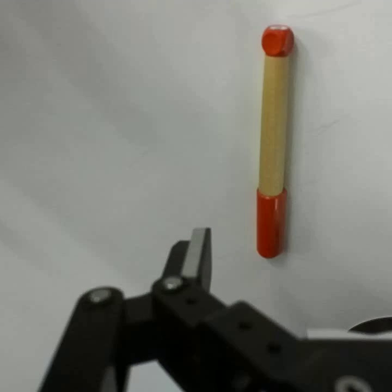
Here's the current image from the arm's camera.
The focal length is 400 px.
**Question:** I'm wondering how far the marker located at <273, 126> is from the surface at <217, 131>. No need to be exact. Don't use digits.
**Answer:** Thirty-three millimetres.

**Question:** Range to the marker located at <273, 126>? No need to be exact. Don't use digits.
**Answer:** One hundred ninety millimetres.

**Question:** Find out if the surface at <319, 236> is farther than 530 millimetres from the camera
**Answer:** No.

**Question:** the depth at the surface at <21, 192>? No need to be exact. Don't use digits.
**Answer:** Two hundred sixty-five millimetres.

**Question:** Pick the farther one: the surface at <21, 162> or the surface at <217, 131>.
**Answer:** The surface at <21, 162>.

